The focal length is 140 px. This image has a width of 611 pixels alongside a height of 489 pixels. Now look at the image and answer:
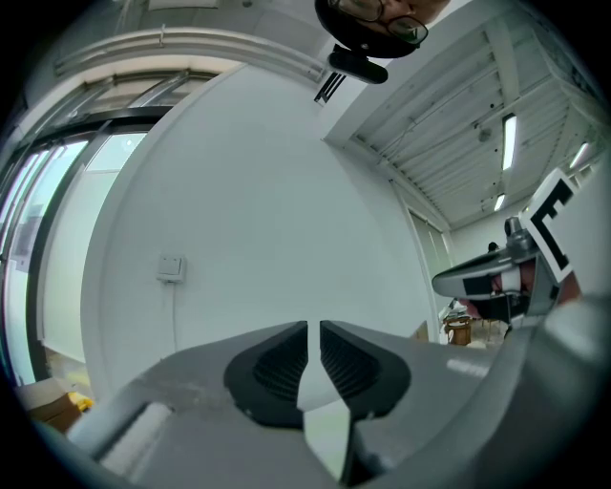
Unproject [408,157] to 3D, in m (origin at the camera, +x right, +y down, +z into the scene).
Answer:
(1.273, -1.181, 1.452)

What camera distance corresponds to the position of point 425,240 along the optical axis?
2001mm

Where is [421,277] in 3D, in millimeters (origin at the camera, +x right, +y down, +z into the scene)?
(1133, 291, 1225)

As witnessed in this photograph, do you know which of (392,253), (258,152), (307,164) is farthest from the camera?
(392,253)

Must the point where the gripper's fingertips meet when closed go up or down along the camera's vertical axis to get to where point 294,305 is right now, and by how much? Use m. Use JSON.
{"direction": "down", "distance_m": 0.166}

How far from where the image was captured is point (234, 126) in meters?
0.665

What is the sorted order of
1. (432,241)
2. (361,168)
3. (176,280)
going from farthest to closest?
1. (432,241)
2. (361,168)
3. (176,280)

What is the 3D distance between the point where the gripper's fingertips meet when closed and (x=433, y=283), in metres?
0.158

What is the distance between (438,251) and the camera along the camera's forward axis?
228.1cm

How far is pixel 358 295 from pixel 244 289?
54.6cm

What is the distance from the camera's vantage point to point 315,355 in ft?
1.614

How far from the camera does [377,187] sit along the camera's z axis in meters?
1.286

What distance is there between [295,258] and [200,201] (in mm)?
450

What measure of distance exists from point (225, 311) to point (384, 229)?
114.7cm

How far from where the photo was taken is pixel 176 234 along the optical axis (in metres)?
0.399

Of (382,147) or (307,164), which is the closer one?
(307,164)

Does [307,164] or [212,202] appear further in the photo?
[307,164]

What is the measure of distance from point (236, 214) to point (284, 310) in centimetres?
42.1

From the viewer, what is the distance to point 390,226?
45.29 inches

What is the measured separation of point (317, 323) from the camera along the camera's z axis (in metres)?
0.549

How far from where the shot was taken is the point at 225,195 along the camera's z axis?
0.533 m

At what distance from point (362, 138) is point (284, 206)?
136.3 centimetres

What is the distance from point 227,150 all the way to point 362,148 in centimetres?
122.9

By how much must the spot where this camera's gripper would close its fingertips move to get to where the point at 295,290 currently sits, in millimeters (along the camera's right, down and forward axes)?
(-62, 114, 447)

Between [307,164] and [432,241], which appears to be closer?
[307,164]

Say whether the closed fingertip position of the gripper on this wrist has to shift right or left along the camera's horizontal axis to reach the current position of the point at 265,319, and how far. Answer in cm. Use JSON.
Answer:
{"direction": "left", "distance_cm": 16.0}

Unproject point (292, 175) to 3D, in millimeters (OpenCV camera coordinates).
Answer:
(-93, -413, 754)
